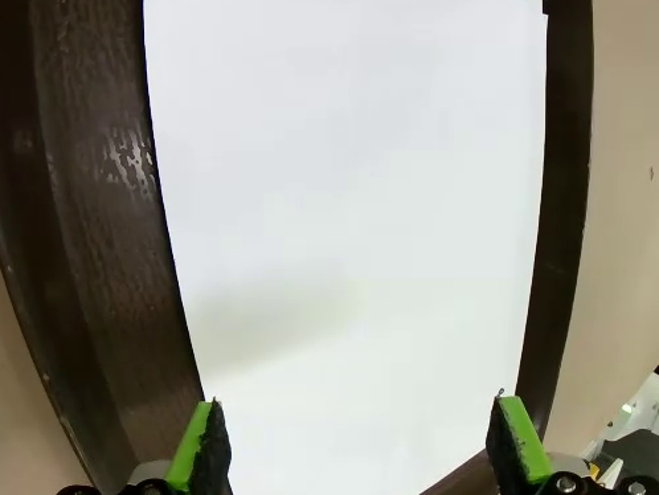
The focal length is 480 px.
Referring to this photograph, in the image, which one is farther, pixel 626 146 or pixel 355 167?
pixel 626 146

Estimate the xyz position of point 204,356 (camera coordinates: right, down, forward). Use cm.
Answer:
(-4.8, 4.2, 17.6)

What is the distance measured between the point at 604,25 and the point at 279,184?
280 millimetres

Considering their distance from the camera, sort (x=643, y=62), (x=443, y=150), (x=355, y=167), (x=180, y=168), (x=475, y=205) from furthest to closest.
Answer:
(x=643, y=62) > (x=475, y=205) > (x=443, y=150) > (x=355, y=167) > (x=180, y=168)

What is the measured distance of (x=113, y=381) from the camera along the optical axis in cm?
15.8

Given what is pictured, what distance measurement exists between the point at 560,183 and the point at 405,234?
118 millimetres

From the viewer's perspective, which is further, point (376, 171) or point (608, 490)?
point (376, 171)

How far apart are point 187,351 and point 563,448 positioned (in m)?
0.460

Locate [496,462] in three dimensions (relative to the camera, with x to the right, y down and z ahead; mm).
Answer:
(45, 58, 115)

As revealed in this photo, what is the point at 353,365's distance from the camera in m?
0.223

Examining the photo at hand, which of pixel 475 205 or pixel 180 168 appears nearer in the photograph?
pixel 180 168

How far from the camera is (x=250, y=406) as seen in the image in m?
0.196

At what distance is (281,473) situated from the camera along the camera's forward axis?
0.709ft

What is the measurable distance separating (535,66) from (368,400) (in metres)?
0.204

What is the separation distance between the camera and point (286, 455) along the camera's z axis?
8.48 inches

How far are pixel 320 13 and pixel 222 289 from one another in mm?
109

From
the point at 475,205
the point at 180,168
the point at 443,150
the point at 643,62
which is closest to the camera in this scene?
the point at 180,168

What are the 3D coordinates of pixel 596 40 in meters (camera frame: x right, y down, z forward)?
(0.188, -0.149, 0.280)

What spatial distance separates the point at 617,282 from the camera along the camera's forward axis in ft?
1.333

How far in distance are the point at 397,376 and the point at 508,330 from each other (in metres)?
0.097

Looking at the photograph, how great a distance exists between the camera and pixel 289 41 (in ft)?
0.528

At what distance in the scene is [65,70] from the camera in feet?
0.407

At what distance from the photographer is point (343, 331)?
0.697 ft
